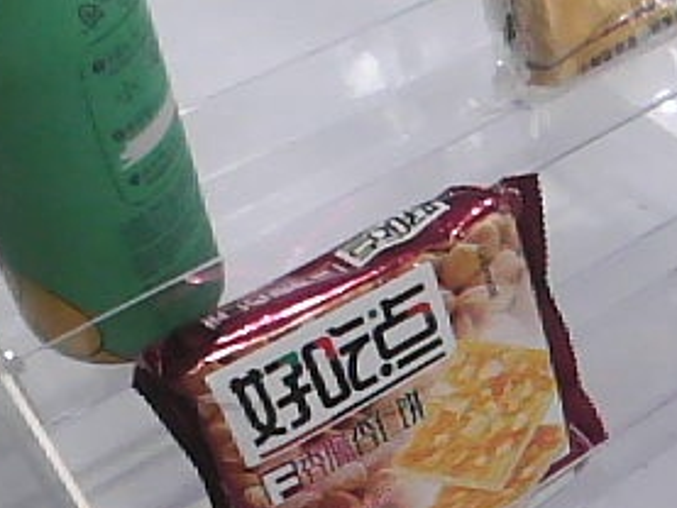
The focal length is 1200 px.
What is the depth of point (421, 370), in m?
0.389
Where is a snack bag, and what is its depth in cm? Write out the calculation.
Position in the image: (377, 406)
Edge pixels: (213, 498), (555, 315)
Span in the image = sqrt((555 - 213)**2 + (498 - 315)**2) = 388 px
Physical span ~ 13.3 cm
Distance = focal length * physical span / span in the image = 1200 * 13.3 / 388 = 41.1 cm
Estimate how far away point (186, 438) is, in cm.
36.2
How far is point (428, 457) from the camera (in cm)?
40.5
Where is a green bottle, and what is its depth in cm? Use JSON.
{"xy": [13, 3], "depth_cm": 29.5}
